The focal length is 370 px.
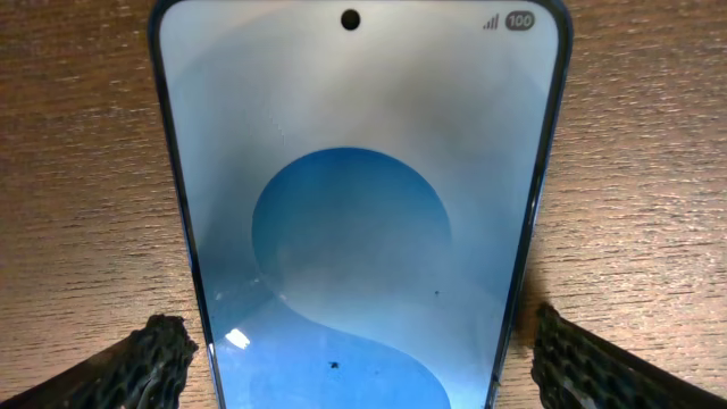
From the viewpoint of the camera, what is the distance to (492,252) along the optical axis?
86mm

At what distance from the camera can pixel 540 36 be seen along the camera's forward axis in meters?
0.069

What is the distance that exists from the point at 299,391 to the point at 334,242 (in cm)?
4.8

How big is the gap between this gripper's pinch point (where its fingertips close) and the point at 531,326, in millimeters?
46

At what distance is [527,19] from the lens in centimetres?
6.8

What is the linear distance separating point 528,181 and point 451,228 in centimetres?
2.0

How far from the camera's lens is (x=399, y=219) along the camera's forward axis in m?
0.081

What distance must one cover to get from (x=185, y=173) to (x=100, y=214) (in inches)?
1.35

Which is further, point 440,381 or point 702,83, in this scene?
point 440,381

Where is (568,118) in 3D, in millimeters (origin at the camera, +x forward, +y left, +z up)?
(78, -43, 18)

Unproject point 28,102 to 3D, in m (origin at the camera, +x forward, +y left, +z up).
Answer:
(0.084, 0.077, 0.024)

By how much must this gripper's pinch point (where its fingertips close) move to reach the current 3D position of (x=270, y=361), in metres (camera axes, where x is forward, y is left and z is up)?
(0.001, 0.024, -0.007)

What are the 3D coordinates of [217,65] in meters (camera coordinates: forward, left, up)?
(0.070, 0.028, 0.027)

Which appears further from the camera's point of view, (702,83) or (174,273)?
(174,273)

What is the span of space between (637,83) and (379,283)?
6.9cm

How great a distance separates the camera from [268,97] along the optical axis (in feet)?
0.236

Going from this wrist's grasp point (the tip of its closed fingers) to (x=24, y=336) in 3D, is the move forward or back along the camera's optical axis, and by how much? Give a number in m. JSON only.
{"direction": "forward", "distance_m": 0.017}

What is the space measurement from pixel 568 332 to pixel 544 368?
0.015 m

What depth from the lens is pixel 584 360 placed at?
0.075 meters

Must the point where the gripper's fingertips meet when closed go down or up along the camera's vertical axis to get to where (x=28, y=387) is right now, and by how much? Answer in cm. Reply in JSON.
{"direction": "down", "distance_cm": 2.7}

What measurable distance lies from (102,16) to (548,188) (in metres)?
0.103

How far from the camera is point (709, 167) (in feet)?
0.261

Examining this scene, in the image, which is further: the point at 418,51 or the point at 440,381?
the point at 440,381

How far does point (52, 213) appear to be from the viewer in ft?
0.312

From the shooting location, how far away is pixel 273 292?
88 mm
